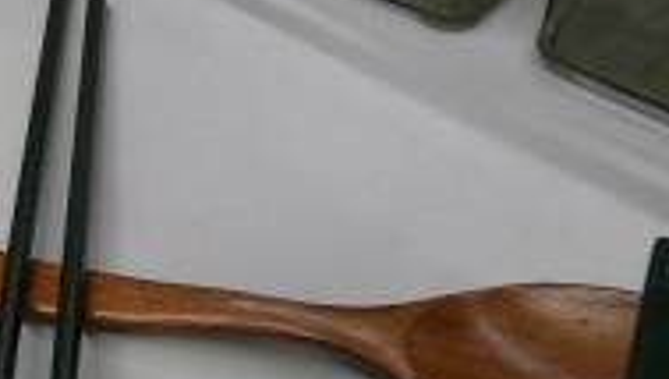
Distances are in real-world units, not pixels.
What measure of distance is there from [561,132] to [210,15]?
0.111 meters

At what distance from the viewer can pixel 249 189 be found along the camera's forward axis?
0.194 meters

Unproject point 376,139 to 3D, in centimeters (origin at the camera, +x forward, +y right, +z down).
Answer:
(20.8, 1.0, -1.3)

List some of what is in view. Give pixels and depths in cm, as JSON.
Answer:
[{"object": "wooden spoon", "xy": [384, 341], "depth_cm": 15.3}]

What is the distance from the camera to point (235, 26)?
0.796 feet

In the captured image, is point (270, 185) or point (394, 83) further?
point (394, 83)

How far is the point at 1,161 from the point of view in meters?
0.199

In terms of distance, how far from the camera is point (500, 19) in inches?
9.64

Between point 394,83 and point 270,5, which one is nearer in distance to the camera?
point 394,83

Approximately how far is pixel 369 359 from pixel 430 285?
30 mm

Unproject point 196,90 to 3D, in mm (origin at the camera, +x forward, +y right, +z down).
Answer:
(221, -40, -29)

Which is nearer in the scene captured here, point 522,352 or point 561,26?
point 522,352

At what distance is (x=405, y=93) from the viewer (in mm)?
221

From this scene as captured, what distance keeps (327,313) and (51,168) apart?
9.0 cm

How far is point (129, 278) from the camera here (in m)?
0.165

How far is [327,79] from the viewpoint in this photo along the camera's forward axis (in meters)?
0.224

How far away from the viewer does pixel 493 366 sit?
15.1cm

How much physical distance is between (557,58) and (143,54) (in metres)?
0.118
